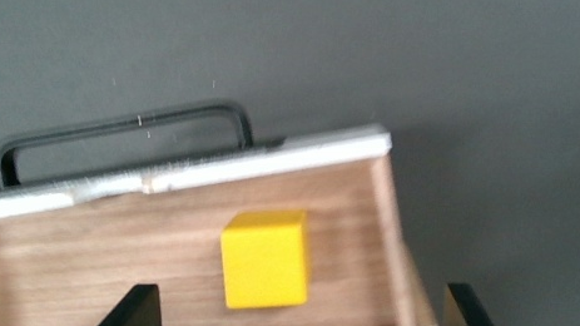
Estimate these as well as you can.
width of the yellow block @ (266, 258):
5.3 cm
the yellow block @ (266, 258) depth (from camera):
29.5 cm
